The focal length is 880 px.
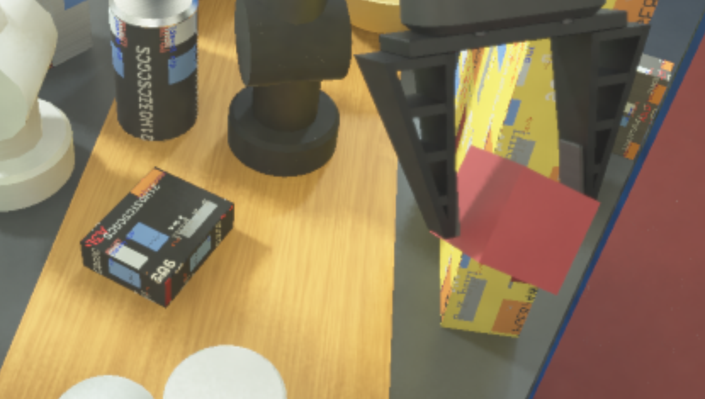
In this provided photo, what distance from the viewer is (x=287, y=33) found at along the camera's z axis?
61.7cm

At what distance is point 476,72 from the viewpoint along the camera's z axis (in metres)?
0.60

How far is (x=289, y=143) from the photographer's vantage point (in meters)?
0.68

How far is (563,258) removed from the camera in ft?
1.04

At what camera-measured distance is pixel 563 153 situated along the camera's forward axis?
1.091ft

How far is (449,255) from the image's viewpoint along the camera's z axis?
622 millimetres
